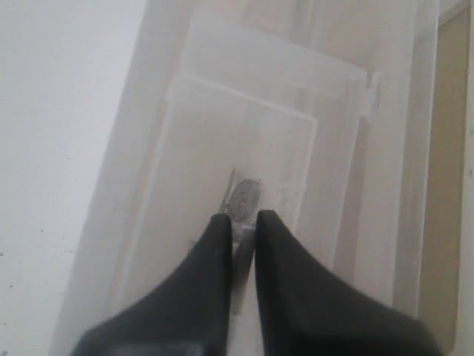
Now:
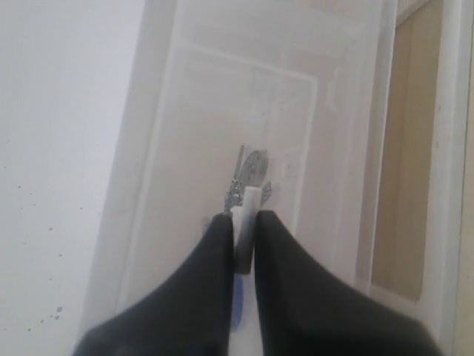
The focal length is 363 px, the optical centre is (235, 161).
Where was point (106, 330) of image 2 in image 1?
on the gripper
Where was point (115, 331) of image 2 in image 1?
on the gripper
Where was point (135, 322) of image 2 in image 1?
on the gripper
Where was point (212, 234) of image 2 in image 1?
on the gripper
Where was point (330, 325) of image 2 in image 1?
on the gripper
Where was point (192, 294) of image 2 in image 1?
on the gripper
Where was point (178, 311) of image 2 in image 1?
on the gripper
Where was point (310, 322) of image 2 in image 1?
on the gripper
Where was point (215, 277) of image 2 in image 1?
on the gripper
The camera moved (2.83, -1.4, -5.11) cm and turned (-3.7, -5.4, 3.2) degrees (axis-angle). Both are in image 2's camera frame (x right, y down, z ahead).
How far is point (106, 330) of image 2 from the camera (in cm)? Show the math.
In image 1: it moves with the camera, so can't triangulate
Depth ≈ 5.7 cm
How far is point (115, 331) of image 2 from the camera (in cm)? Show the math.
In image 1: it moves with the camera, so can't triangulate
Depth ≈ 5.6 cm
